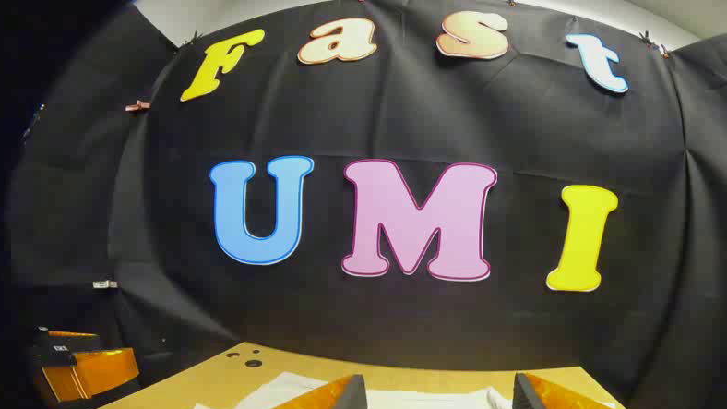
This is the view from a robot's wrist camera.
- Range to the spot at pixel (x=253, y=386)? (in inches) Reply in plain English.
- The distance from the camera to the spot at pixel (x=253, y=386) is 22.6 inches.
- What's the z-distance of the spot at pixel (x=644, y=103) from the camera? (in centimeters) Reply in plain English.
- Measured from the camera, the spot at pixel (x=644, y=103) is 53.5 centimeters away.
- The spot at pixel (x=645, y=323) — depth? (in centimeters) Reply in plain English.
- The spot at pixel (x=645, y=323) sits 49.1 centimeters from the camera.
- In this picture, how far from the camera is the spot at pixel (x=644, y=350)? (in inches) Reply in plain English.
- The camera is separated from the spot at pixel (x=644, y=350) by 18.7 inches.
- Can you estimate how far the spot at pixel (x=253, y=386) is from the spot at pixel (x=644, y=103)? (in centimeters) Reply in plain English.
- Going straight from the spot at pixel (x=644, y=103) to the spot at pixel (x=253, y=386) covers 141.4 centimeters.
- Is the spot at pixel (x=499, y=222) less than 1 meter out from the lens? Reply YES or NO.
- YES
